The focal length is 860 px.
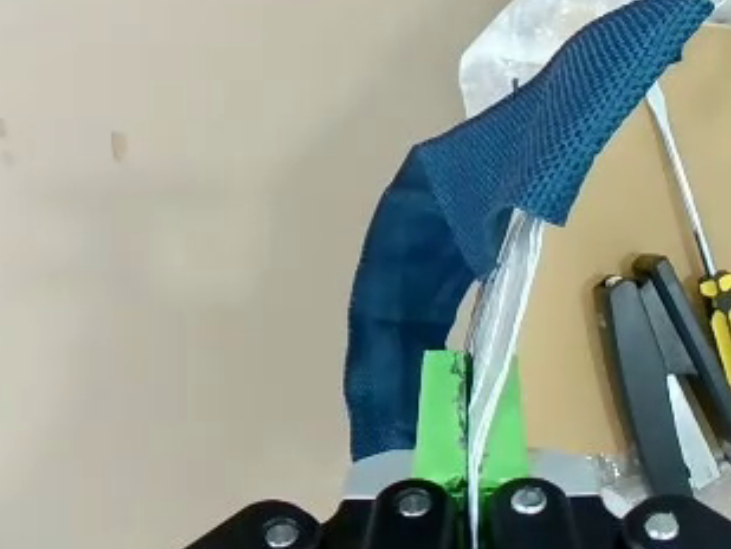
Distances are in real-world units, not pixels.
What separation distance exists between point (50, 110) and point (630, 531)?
0.343 m

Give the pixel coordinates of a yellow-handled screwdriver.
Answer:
(715,292)

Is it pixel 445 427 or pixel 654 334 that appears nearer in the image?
pixel 445 427

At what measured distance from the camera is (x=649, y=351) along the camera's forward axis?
0.341 metres

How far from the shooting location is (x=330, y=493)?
1.272ft

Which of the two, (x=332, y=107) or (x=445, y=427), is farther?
(x=332, y=107)

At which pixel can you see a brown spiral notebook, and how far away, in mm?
[680,221], 353 mm

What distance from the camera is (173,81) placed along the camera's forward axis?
0.378 metres

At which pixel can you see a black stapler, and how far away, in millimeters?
(680, 394), 346 millimeters

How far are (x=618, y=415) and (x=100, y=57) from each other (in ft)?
0.926

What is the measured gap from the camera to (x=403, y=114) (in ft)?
1.264

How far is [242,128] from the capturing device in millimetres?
381

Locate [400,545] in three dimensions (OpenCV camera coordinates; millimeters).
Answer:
(4, 34, 104)

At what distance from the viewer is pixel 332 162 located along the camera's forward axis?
1.259 ft

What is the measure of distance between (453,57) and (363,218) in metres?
0.085

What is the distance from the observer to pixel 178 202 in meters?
0.380

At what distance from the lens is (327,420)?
38.7 cm

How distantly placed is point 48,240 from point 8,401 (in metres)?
0.077

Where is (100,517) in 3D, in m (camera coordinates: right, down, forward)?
(-0.126, 0.114, 0.380)
